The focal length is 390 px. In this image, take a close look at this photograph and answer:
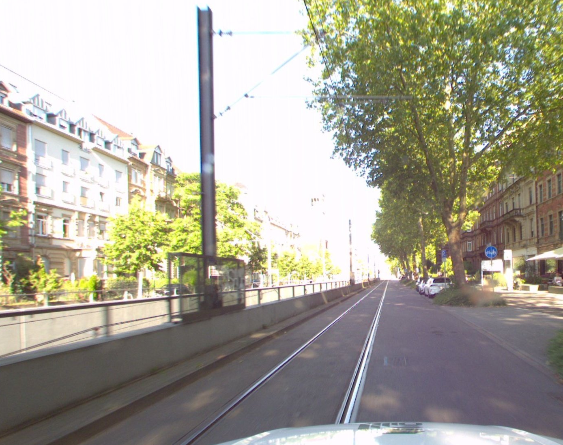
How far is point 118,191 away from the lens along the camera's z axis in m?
51.4

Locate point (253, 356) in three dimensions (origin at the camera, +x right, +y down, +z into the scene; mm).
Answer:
(-484, 2567, 7761)

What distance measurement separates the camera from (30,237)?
1568 inches

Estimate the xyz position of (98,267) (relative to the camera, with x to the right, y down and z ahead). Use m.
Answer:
(-17.08, 4.65, 44.53)

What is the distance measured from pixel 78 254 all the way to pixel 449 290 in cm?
3663

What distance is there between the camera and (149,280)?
50213mm

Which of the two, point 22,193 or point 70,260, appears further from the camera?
point 70,260

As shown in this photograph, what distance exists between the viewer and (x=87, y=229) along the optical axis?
46.5m

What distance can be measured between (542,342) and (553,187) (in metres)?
34.2

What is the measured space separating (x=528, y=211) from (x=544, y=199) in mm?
4129

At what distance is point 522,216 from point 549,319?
3705 cm

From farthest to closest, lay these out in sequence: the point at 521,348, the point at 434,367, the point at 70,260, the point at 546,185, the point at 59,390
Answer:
the point at 70,260 > the point at 546,185 > the point at 521,348 > the point at 434,367 > the point at 59,390

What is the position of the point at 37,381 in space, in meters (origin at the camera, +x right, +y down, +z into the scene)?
(-2.35, 1.60, 4.55)

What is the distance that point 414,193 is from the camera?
23.5m

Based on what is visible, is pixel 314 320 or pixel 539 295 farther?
pixel 539 295

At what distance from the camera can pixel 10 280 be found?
36023 mm

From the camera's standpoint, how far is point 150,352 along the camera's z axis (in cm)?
627

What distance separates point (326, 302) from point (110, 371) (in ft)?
54.4

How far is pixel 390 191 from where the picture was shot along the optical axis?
2599 cm

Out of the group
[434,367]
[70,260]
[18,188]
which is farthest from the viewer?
[70,260]

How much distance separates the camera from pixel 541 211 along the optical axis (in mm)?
36024

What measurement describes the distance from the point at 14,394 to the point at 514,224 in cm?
5125
